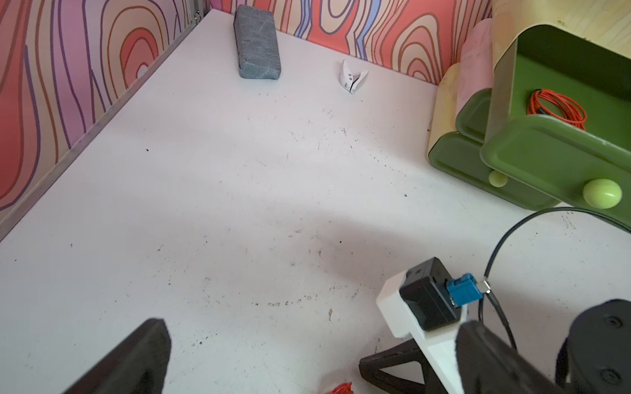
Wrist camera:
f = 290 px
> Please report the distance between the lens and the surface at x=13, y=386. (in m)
About 0.236 meters.
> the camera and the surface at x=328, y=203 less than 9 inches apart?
No.
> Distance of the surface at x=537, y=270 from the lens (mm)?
About 397 millimeters.
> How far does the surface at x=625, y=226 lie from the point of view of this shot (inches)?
About 10.3 inches.
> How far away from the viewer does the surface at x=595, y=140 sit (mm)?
About 215 millimeters.
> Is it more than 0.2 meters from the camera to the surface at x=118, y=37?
Yes.
